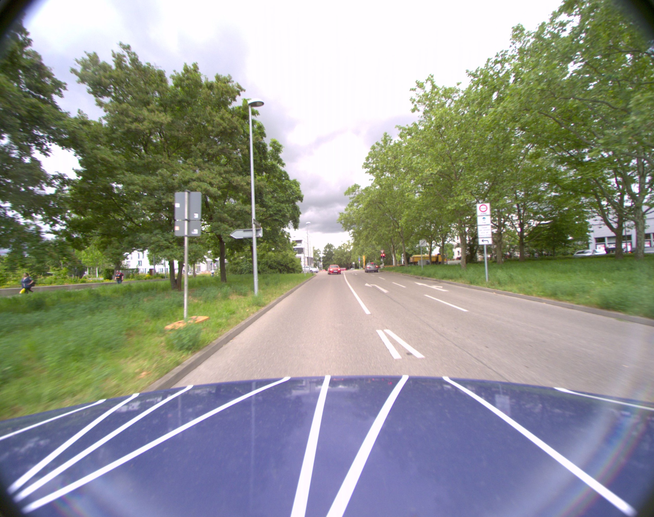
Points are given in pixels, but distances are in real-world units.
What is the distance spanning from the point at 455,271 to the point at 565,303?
30.6 ft

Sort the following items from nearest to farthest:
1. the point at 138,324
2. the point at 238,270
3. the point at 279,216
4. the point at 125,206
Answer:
1. the point at 138,324
2. the point at 125,206
3. the point at 279,216
4. the point at 238,270

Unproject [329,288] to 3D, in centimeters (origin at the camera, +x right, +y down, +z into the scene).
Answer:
(5, 165, 1380)

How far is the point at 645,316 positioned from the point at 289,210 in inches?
591

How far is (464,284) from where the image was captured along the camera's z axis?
1215 centimetres

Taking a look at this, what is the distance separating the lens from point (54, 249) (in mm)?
6897

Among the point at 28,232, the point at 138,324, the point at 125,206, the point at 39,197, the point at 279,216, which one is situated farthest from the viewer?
the point at 279,216

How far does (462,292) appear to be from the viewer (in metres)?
10.4

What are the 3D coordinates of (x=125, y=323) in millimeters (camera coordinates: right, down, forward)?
(-4978, 1522, 5631)

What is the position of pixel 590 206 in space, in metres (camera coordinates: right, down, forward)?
(32.82, -6.81, 28.80)

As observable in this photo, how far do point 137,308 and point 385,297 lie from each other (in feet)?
28.1

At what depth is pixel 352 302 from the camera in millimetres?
9014

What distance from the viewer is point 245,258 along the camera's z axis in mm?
34144

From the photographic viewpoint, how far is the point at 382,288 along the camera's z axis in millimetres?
13000

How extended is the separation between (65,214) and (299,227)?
1323 cm

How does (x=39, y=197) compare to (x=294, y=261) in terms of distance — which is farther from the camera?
(x=294, y=261)

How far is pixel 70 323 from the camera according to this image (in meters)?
5.72

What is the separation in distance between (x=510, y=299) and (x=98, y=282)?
3291cm

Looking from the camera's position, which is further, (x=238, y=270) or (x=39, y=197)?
(x=238, y=270)

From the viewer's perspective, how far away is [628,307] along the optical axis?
17.7 feet

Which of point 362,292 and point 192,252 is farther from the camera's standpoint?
point 362,292

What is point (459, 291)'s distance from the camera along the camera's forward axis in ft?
36.5

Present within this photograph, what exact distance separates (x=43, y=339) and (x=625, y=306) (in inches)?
486
